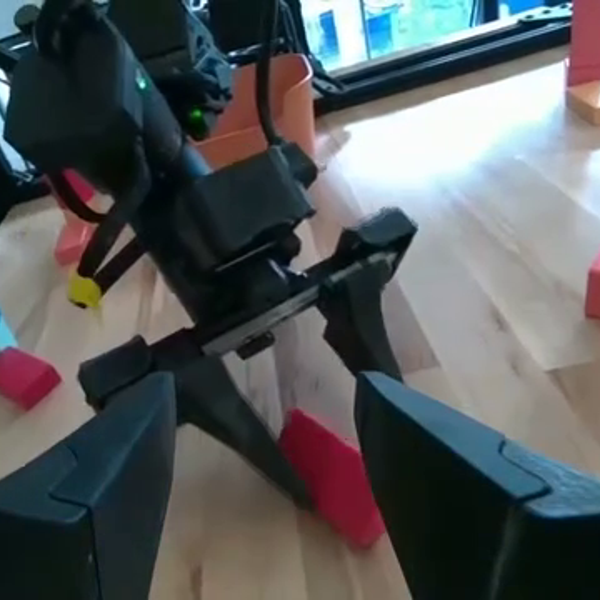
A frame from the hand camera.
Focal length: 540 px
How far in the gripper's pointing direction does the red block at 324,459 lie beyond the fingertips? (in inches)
4.0
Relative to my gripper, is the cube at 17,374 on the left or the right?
left
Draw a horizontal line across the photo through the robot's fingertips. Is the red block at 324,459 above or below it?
below
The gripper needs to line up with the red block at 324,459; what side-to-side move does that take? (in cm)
right 3.3
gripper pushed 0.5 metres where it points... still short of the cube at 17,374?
no
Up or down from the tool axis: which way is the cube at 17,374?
down
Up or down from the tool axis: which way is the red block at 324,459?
down
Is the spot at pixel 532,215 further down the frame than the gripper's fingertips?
no
